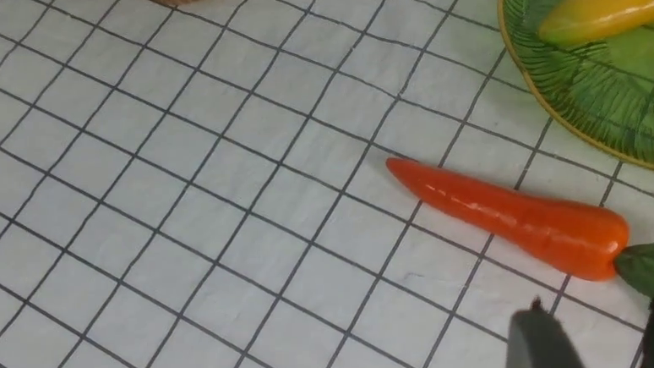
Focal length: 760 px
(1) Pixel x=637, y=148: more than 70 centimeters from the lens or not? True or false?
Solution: false
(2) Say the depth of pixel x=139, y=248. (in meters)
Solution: 0.49 meters
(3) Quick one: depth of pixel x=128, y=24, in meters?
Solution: 0.58 meters
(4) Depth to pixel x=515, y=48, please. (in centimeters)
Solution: 48 centimeters
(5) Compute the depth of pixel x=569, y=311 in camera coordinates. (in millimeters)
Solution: 434 millimeters
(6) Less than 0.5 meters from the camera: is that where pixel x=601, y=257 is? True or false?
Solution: true
